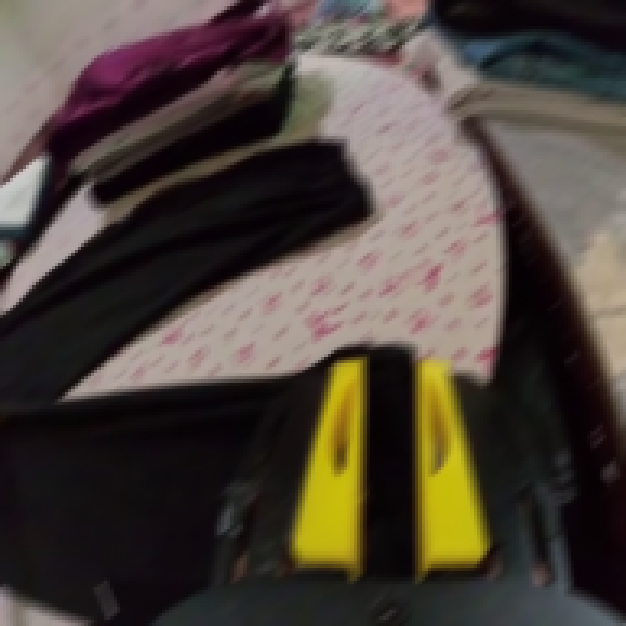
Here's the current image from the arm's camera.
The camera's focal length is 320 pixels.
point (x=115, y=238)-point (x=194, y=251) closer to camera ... point (x=194, y=251)
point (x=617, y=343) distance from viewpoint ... 14.6 cm
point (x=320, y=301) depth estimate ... 25.7 cm
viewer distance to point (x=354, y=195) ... 28.5 cm
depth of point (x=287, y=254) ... 29.2 cm
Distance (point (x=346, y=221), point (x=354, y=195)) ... 2.7 cm
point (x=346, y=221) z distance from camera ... 28.2 cm
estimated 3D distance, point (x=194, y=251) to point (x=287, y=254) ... 10.6 cm
